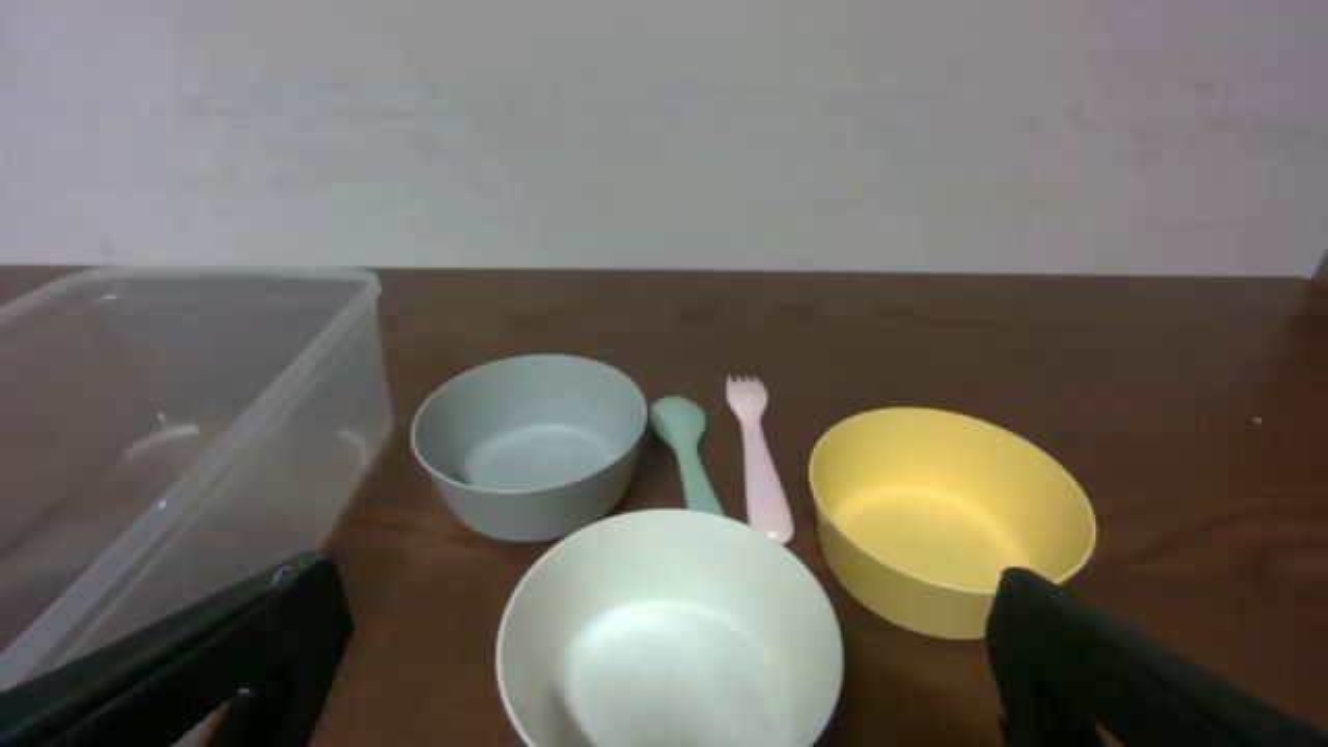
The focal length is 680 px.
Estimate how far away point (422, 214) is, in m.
0.585
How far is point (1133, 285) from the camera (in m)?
0.575
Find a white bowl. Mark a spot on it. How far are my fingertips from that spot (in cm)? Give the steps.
Where the fingertips would meet: at (656, 618), depth: about 9.5 cm
White bowl: at (669, 631), depth: about 28.5 cm
Ahead = object depth - fingertip depth = 28.5 - 9.5 = 19.0 cm
Right of the fingertips: about 0.5 cm
Down from the fingertips: about 7.6 cm
Distance = sqrt(ahead^2 + right^2 + down^2) = sqrt(19.0^2 + 0.5^2 + 7.6^2) = 20.5 cm
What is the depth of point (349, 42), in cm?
51.7
